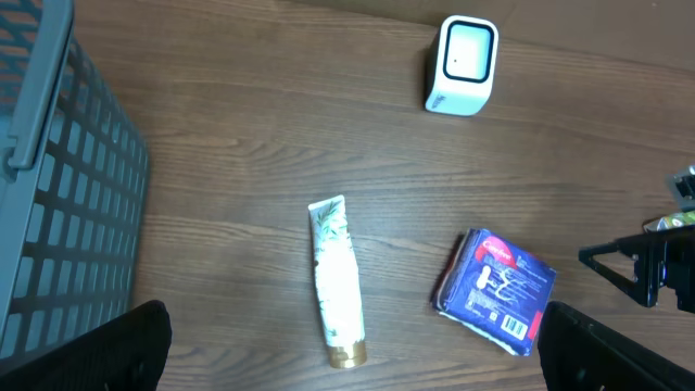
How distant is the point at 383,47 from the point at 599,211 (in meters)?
0.45

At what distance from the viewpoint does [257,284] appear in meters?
0.47

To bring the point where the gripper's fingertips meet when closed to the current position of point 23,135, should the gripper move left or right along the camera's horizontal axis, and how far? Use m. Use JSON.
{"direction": "left", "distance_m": 0.197}

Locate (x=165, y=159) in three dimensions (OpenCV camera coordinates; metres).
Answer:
(-0.256, -0.052, 0.488)

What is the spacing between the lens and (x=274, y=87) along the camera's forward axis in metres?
0.54

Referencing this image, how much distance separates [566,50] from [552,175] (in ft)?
0.82

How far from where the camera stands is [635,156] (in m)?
0.61

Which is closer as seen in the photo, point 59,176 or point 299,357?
point 59,176

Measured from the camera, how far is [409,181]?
0.54 meters

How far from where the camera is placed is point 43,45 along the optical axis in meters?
0.23

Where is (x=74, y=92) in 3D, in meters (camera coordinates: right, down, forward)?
(-0.216, -0.081, 0.273)

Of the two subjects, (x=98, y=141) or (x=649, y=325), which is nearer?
(x=98, y=141)

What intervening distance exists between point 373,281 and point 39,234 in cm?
36.5

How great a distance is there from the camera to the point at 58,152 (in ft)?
0.84

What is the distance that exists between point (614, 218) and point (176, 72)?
73.0 cm

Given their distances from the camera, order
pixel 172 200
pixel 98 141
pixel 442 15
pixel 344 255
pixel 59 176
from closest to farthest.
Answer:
pixel 59 176 → pixel 98 141 → pixel 344 255 → pixel 172 200 → pixel 442 15

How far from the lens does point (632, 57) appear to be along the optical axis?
63.7 cm

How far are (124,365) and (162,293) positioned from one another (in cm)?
42.6

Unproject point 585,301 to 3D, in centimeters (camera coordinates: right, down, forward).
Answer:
(36.0, 16.0, 53.3)

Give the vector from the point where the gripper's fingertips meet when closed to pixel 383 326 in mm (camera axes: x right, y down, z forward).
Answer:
(47, 144, 386)

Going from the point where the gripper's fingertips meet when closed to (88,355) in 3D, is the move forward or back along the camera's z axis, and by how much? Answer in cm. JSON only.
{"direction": "back", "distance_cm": 2.7}

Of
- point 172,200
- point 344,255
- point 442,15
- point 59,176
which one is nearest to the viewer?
point 59,176

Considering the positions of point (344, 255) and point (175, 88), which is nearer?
point (344, 255)

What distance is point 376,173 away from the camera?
20.91 inches

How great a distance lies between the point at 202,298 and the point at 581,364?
463 mm

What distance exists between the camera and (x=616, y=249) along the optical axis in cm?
35.8

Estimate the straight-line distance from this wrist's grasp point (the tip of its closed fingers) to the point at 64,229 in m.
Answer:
0.28
